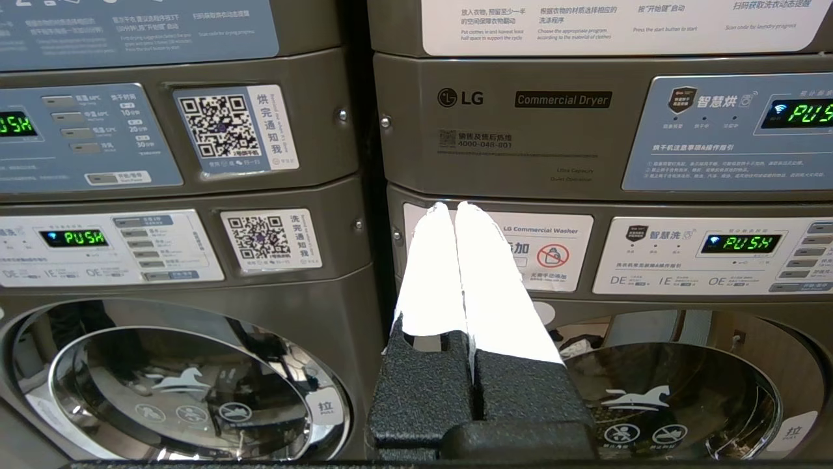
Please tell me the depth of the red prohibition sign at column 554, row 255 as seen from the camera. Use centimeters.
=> 46.4 cm.
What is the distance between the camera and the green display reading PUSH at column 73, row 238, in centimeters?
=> 48.6 cm.
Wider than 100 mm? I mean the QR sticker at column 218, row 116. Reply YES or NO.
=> NO.
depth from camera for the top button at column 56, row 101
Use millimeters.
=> 383 mm.
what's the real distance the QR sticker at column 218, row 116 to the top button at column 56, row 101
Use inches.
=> 5.6 in.
